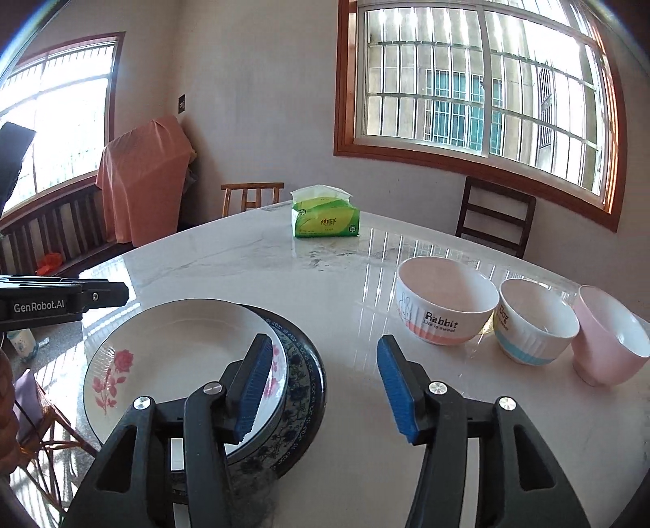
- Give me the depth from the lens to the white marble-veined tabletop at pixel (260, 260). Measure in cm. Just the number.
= 40.5
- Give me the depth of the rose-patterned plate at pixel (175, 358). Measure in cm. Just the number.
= 19.2
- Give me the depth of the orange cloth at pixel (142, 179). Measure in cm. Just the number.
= 151.4
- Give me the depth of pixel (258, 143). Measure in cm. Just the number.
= 149.8
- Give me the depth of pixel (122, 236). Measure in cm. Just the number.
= 162.4
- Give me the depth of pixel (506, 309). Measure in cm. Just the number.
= 19.8
